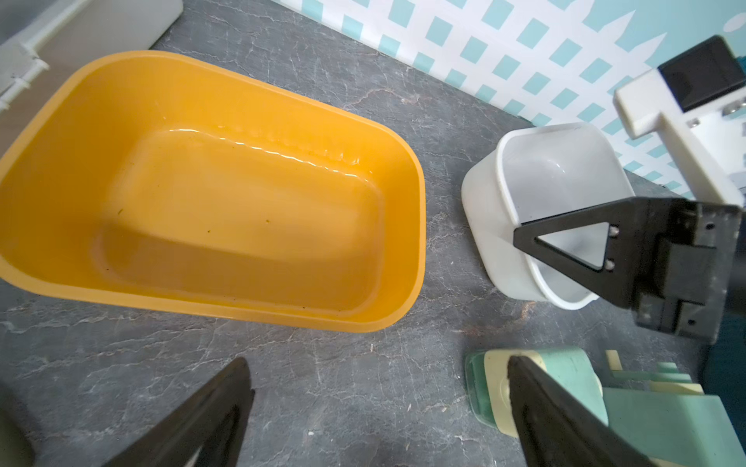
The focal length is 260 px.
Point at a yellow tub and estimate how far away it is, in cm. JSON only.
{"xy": [195, 192], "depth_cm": 21.8}
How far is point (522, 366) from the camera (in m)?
0.081
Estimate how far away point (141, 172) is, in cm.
20.9
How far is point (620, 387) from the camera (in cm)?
30.0
